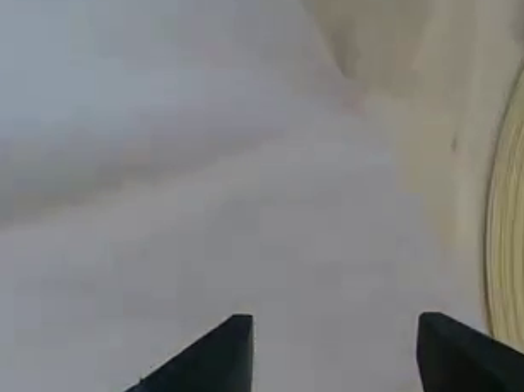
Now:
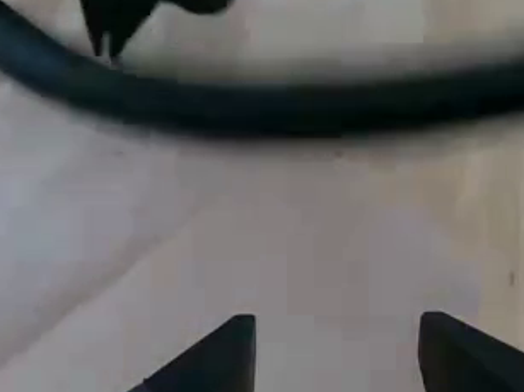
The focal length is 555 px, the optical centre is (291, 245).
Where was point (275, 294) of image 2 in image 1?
[232, 138]
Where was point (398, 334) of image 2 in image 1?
[351, 189]
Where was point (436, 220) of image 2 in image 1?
[393, 81]
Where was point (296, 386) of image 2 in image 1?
[251, 231]
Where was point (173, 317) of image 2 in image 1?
[121, 153]
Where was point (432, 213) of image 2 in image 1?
[391, 74]
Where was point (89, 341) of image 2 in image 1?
[23, 171]
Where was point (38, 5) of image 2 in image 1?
out of view
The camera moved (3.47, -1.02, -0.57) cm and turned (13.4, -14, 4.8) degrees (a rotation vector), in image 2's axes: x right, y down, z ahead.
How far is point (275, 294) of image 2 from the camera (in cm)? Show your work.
In image 1: (232, 138)
Lens distortion: small
Without the rotation = (232, 138) rotated by (-13.4, 14, -4.8) degrees = (365, 269)
Parallax in x = 365 - 275 = 90 px
Pixels from centre = 365 - 291 = 74 px
Depth = (focal length · move right - pixels from centre · move ahead) / parallax = (555 · 3.47 - 74 · (-0.57)) / 90 = (1925.85 - (-42.18)) / 90 = 1968.03 / 90 = 21.9 cm
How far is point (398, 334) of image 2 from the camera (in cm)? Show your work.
In image 1: (351, 189)
Lens distortion: small
Without the rotation = (351, 189) rotated by (-13.4, 14, -4.8) degrees = (496, 309)
Parallax in x = 496 - 398 = 98 px
Pixels from centre = 496 - 291 = 205 px
Depth = (focal length · move right - pixels from centre · move ahead) / parallax = (555 · 3.47 - 205 · (-0.57)) / 98 = (1925.85 - (-116.85)) / 98 = 2042.7 / 98 = 20.8 cm
